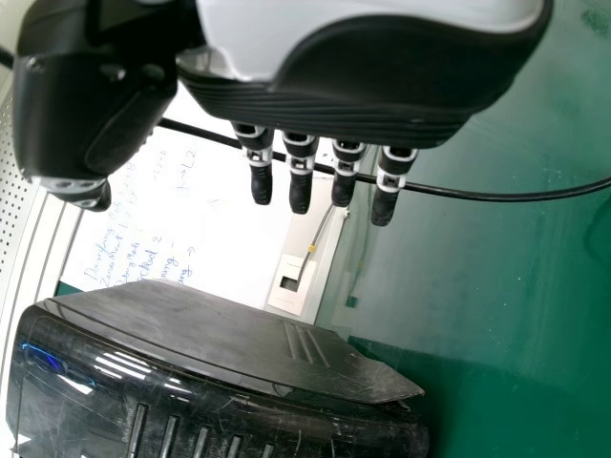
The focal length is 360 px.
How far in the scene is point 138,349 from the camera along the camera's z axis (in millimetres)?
174

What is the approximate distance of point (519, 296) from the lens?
17.7 cm

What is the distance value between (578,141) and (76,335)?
0.29 meters

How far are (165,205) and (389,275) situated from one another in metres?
0.67

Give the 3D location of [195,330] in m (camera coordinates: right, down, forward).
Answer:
(-0.100, 0.078, 0.243)

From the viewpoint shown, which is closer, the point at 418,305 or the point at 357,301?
the point at 418,305

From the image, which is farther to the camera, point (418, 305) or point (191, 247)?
point (191, 247)

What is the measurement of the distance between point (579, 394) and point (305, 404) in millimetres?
136

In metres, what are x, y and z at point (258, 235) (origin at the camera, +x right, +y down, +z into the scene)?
(-0.176, 0.027, 0.832)

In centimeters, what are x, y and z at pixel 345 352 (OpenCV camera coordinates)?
(1.1, 11.6, 30.8)

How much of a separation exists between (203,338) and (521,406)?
0.20 m

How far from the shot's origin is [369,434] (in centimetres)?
17.8

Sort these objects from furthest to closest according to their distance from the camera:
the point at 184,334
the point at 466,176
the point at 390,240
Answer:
the point at 390,240 → the point at 466,176 → the point at 184,334

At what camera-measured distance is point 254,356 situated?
230 mm

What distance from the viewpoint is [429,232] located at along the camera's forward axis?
0.32 metres

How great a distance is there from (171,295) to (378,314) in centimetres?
21.0

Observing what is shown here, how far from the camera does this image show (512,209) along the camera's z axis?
0.21m

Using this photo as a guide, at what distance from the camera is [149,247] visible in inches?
32.18

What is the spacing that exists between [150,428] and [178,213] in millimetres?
743

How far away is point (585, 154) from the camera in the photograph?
0.16 meters

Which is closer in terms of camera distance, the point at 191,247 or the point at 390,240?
the point at 390,240

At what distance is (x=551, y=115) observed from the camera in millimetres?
192

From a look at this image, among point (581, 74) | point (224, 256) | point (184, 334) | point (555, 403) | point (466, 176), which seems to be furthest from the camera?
point (224, 256)
